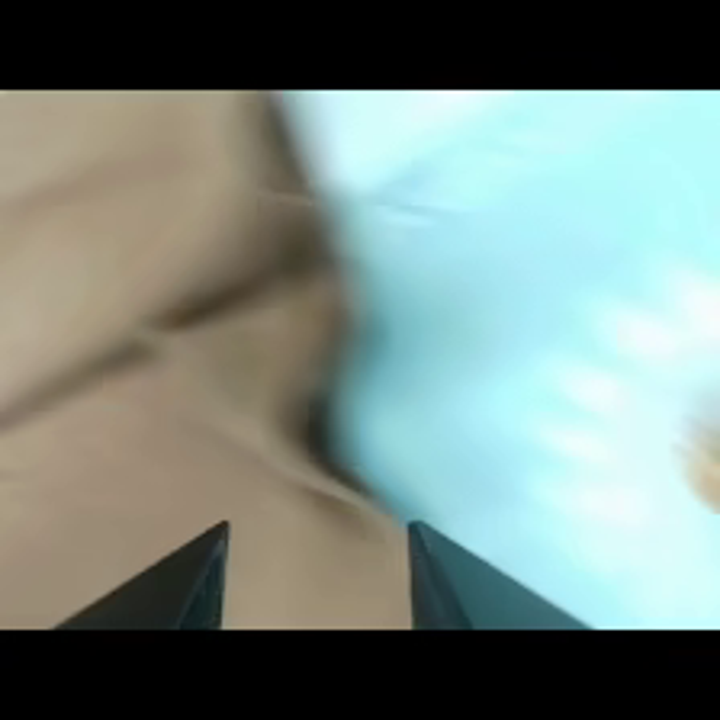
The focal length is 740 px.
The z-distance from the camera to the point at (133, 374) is 34.2 cm.
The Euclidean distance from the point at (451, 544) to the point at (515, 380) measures 8.3 cm.
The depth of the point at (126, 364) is 34.3 cm.
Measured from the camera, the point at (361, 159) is 25.6 cm away.
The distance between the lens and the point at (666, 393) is 21.6 cm.
